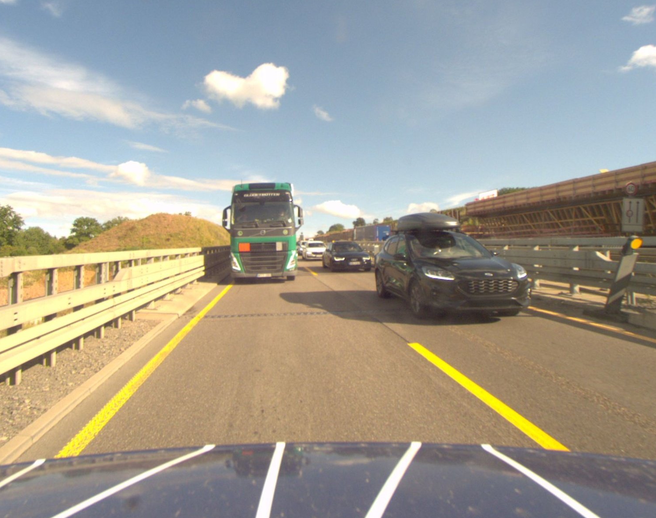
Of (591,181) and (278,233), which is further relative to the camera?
(591,181)

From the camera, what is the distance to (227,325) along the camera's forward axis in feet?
25.4

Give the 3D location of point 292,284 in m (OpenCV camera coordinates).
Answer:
(-1.49, 0.96, 15.22)

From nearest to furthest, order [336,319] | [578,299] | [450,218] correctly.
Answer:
[336,319] < [578,299] < [450,218]

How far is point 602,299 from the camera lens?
32.0 feet

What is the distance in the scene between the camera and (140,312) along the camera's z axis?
22.9ft

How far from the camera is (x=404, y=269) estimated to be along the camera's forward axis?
27.5ft

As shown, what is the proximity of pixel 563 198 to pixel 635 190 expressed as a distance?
26.2 feet

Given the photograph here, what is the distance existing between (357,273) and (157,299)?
12255 mm

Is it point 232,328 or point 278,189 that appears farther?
point 278,189

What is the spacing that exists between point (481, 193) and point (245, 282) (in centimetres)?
3609

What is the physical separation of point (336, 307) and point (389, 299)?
1742 millimetres

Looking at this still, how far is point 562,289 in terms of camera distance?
11559 mm

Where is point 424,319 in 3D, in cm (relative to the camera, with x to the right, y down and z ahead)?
(168, 110, 764)

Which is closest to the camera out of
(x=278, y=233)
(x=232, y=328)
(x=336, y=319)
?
(x=232, y=328)

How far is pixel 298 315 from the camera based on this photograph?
8.79 meters

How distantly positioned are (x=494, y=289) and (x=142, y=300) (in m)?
6.24

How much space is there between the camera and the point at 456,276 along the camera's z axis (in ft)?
23.7

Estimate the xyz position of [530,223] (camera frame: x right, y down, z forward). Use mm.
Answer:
(18893, -3441, 40821)

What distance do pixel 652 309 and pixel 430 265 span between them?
14.2 ft

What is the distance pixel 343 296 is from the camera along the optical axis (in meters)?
11.5

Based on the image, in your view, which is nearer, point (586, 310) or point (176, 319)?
point (176, 319)

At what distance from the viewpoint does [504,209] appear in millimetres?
41185
